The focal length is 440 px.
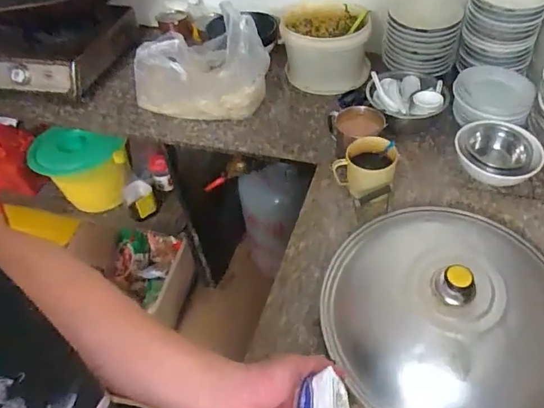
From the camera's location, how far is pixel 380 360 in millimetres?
643

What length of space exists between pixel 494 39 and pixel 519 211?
0.42 metres

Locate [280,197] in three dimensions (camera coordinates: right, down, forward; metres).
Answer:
(0.032, -0.025, 1.385)

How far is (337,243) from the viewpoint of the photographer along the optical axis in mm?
809

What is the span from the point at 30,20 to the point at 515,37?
1318 mm

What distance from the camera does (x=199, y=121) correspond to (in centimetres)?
110.4

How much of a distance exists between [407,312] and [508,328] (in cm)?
14.0

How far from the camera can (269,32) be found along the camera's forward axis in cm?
115.5

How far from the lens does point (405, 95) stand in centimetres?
97.5

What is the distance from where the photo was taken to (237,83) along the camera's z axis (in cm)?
96.0

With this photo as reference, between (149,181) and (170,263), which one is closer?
(149,181)

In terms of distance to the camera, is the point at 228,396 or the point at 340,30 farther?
the point at 340,30

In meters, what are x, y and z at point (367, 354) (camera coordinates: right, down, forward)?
(0.146, 0.221, 0.671)

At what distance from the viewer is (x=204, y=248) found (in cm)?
167.0

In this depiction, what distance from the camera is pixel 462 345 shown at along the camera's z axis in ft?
1.96

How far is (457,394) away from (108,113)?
3.347 ft

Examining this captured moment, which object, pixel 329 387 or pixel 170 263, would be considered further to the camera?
pixel 170 263

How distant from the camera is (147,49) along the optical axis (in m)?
0.93

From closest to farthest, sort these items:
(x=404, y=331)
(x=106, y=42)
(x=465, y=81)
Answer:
(x=404, y=331)
(x=465, y=81)
(x=106, y=42)

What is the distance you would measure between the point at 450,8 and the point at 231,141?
2.329ft

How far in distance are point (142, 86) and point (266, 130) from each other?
11.80 inches

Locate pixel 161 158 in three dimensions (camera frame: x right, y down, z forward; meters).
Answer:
(-0.343, -0.154, 1.467)

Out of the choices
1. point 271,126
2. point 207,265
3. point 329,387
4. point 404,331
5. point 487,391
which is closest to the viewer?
point 329,387
